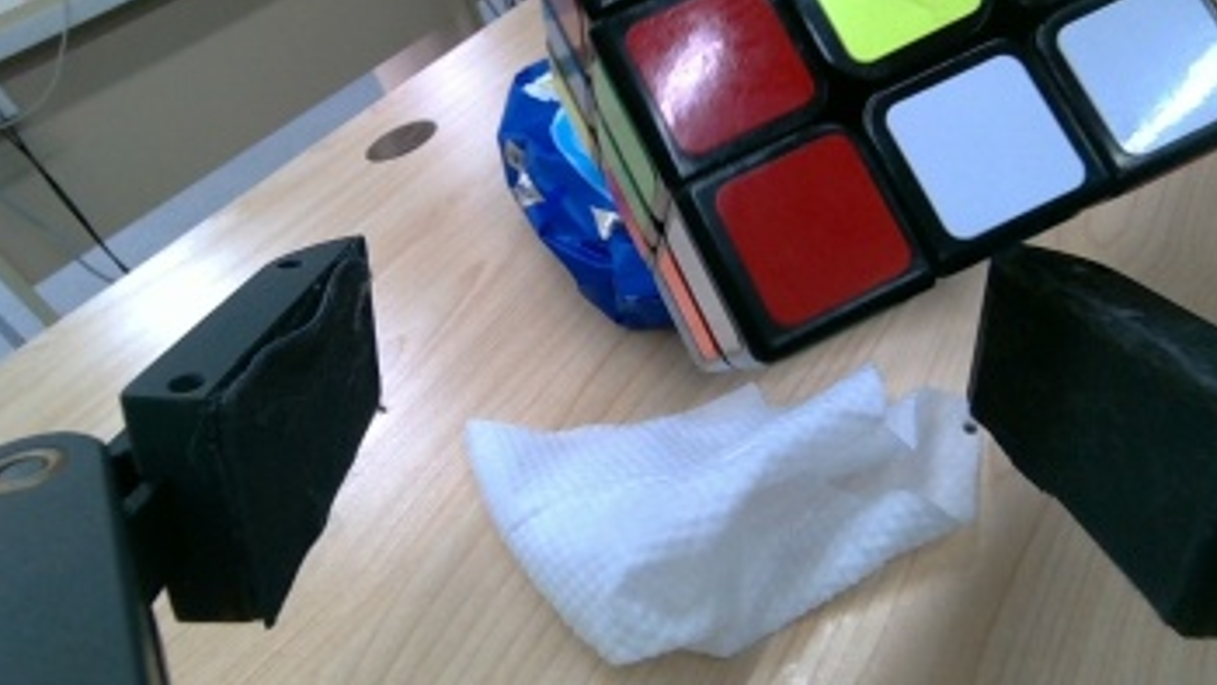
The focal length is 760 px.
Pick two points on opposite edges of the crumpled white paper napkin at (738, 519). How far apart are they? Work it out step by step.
Physical size ≈ 11.9 cm
Endpoints: (513, 551), (974, 486)
Size in pixels = √((974 - 513)² + (551 - 486)²) = 466 px
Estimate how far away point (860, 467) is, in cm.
18.5
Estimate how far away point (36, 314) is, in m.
1.399
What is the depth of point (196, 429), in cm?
6.6
